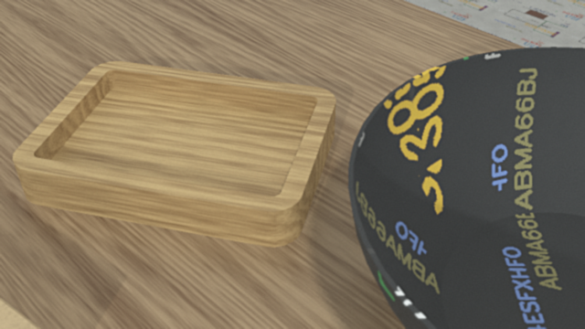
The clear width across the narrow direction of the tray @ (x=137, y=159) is 6.1 cm.
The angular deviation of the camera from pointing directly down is 51°.
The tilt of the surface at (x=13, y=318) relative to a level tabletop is 0°.
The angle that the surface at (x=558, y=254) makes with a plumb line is 90°.
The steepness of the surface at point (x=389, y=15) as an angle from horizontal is 0°.
